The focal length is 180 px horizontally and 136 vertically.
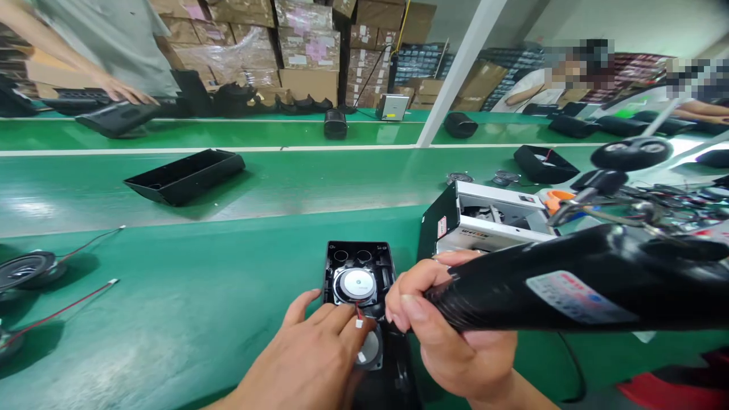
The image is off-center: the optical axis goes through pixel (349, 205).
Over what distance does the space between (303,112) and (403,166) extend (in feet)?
2.518

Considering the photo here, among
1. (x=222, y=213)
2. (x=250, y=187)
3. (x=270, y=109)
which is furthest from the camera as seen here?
(x=270, y=109)

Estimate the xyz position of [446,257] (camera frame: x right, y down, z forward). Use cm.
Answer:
(6.5, 4.6, 12.0)

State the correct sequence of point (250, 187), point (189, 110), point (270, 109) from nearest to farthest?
point (250, 187) < point (189, 110) < point (270, 109)

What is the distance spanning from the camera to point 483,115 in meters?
1.445

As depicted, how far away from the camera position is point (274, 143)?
1.051 metres

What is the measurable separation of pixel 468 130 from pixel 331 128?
622mm

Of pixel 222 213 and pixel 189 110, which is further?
pixel 189 110

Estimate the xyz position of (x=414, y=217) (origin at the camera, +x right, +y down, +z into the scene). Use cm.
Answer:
(15.1, 3.6, 41.5)

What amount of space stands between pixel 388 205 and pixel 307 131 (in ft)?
3.011

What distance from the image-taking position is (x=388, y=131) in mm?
1072

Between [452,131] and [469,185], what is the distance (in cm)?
76.8

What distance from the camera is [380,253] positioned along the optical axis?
29.6 centimetres

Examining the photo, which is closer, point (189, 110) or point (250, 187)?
point (250, 187)

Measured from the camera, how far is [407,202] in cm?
45.4

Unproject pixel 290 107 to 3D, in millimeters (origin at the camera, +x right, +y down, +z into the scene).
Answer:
(-333, -742, 1017)

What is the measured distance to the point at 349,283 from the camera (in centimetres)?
24.4

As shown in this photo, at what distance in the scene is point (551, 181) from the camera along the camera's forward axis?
0.598m

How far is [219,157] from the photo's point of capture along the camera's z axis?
47.7 cm

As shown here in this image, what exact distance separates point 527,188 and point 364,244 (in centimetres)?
57.6

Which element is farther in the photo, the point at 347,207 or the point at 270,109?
the point at 270,109

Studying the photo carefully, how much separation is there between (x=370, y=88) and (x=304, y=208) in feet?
11.104

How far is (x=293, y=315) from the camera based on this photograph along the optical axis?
0.182 metres
